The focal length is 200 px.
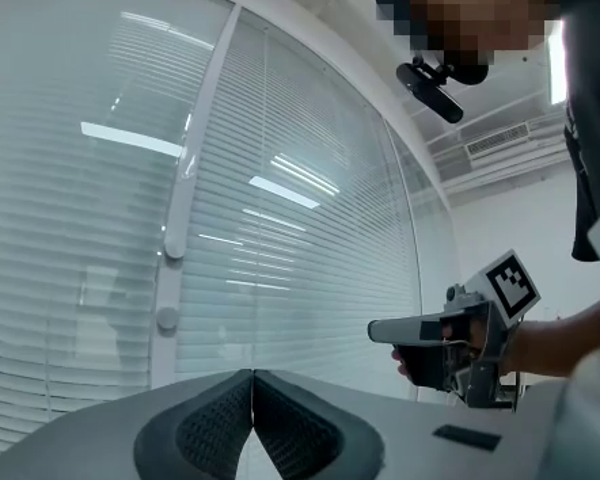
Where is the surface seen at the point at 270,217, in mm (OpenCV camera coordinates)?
(-60, -48, 427)

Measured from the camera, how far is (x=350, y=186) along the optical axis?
0.711 m

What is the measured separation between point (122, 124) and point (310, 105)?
2.054ft

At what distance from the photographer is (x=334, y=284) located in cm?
51.9

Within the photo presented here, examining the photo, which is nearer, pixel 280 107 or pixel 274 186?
pixel 274 186

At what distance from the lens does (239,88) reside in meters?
0.477

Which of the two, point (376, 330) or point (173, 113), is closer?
point (376, 330)

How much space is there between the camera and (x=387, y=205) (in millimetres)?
909

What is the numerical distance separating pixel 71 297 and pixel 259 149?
1.507 feet

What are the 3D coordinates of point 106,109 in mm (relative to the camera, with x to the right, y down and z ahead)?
(-314, -249, 233)

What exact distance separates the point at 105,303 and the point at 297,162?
52.4 centimetres

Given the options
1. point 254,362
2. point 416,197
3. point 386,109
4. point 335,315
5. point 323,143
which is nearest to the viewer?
point 254,362

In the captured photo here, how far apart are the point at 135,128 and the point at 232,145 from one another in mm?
195

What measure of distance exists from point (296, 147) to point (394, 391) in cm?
90.9

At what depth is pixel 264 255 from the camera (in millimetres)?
389

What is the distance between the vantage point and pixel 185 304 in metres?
0.261

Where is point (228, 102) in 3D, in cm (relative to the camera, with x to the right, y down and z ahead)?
(-15.4, -33.9, 43.7)

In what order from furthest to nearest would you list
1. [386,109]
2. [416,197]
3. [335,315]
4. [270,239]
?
[386,109] > [416,197] > [335,315] > [270,239]

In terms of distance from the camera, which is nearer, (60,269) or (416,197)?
(60,269)

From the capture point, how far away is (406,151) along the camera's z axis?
5.151 feet

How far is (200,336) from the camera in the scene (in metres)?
0.263

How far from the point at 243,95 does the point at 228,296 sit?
50.6 cm

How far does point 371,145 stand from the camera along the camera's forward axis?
995 millimetres
